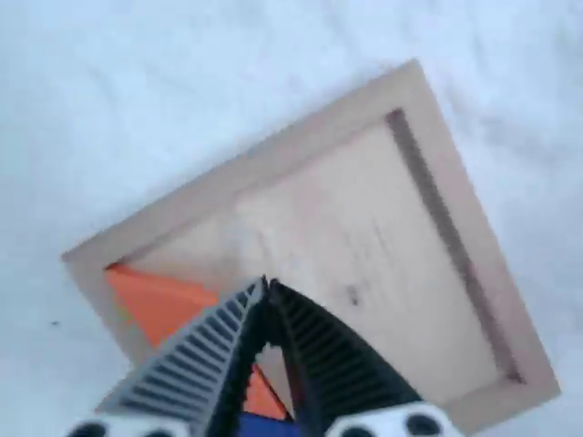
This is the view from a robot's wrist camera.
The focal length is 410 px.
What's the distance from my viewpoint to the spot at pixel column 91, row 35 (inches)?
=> I'd estimate 5 in.
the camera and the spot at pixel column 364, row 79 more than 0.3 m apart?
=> no
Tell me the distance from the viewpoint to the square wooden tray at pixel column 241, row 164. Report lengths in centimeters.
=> Roughly 12 cm from the viewpoint.
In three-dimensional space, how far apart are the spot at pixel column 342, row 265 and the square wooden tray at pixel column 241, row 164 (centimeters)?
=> Approximately 5 cm.
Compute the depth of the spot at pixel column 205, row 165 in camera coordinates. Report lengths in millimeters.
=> 130 mm or so.
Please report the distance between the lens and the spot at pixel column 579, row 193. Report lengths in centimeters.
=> The camera is 13 cm from the spot at pixel column 579, row 193.
